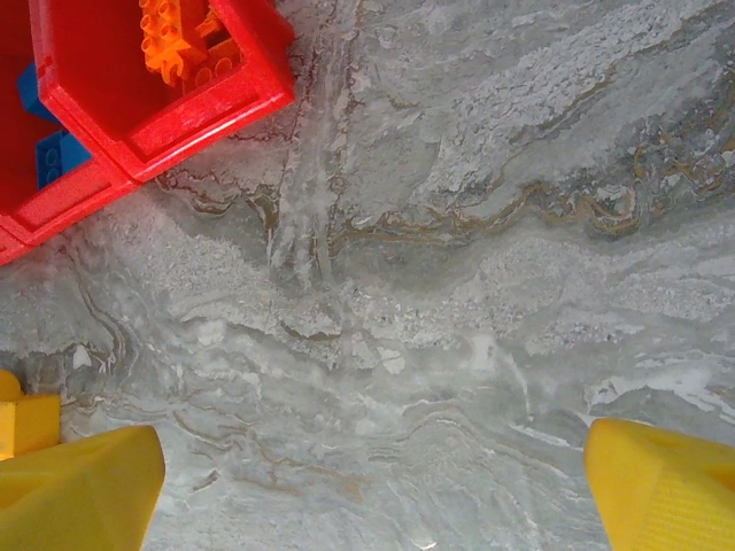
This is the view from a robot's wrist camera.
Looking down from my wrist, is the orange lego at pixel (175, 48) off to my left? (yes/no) Yes
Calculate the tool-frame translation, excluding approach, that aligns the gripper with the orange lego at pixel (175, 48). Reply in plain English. The sideways and vertical offset from the gripper's axis to the orange lego at pixel (175, 48) is 11.2 centimeters left and 8.1 centimeters up.
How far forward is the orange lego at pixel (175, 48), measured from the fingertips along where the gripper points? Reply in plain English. The orange lego at pixel (175, 48) lies ahead of the gripper tips, along the gripper axis, by 21.9 centimeters.
